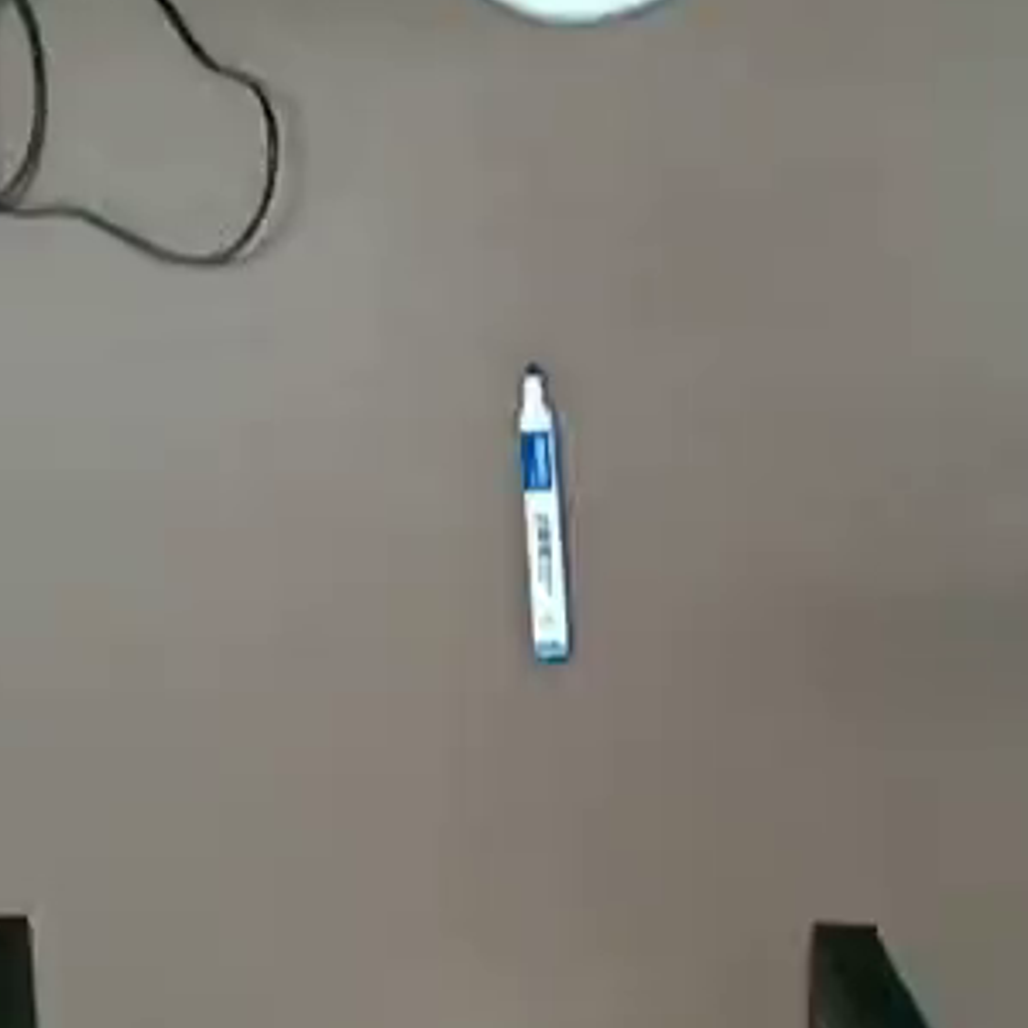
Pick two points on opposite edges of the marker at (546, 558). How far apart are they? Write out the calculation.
Physical size ≈ 13.4 cm
Edge pixels: (535, 368), (552, 662)
Apparent size = √((552 − 535)² + (662 − 368)²) = 294 px
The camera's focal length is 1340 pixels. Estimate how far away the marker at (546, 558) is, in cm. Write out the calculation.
Depth = focal length × physical size ÷ apparent size = 1340 × 13.4 ÷ 294 = 61.1 cm
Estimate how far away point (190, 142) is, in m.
0.613
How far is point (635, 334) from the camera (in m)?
0.601
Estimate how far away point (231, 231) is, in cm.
61.6
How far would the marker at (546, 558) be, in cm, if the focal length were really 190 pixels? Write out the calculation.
Depth = focal length × physical size ÷ apparent size = 190 × 13.4 ÷ 294 = 8.7 cm
